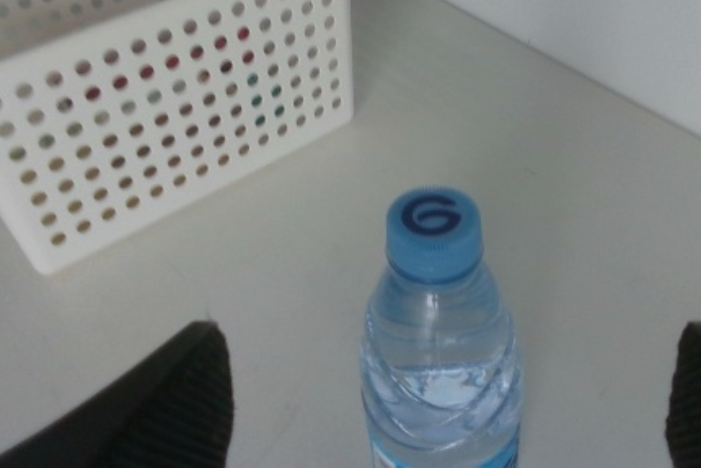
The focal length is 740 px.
Operator: How far in front of the end effector tip, along its axis, is the bottle near <439, 330>? Answer in millimeters. A rough figure will do. Spell it out.
Robot: one hundred four millimetres
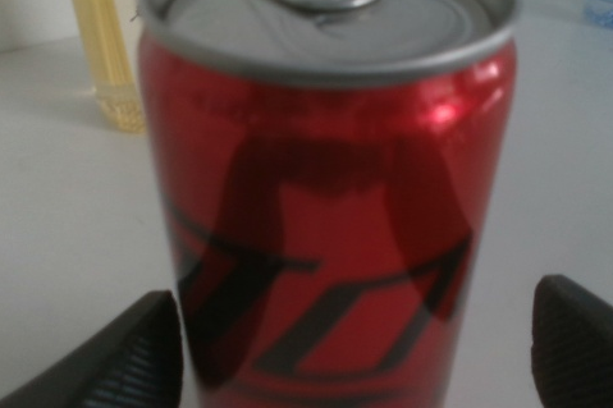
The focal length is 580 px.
Operator: How far in front of the end effector tip, along its axis, is the can near <329, 191>? Answer in millimeters. A rough figure will do. Spell it out.
Robot: eighty-one millimetres
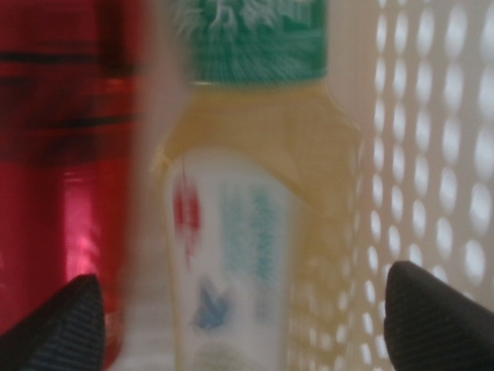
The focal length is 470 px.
Operator: How far in front of the end effector tip, along its axis, is the yellowish tea bottle near <253, 186>? Answer in millimeters. A rough figure will do. Spell it out.
Robot: seventy-two millimetres
